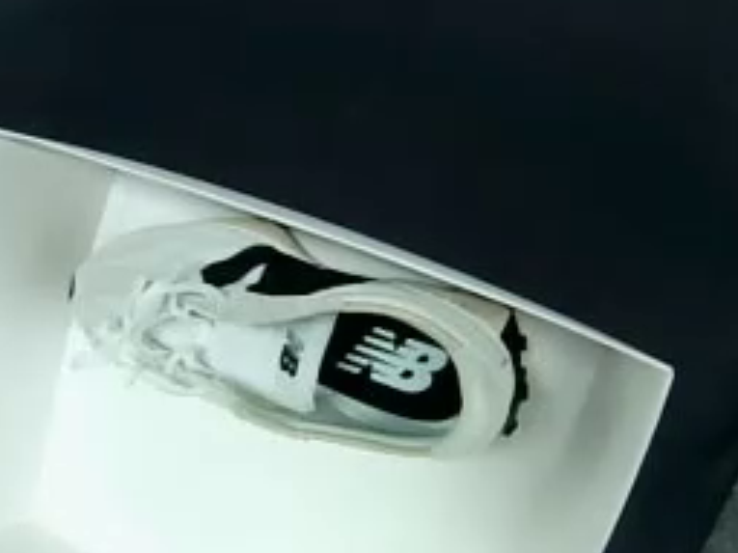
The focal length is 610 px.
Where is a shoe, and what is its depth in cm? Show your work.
Position in the image: (215, 308)
Opposite edges: (269, 427), (323, 268)
Span in the image = √((323 − 269)² + (427 − 268)²) = 168 px
Actual span ≈ 8.8 cm
Distance from the camera = focal length × actual span / span in the image = 610 × 8.8 / 168 = 32.0 cm
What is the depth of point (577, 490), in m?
0.300
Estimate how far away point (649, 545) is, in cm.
36.0
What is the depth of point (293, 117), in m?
0.384
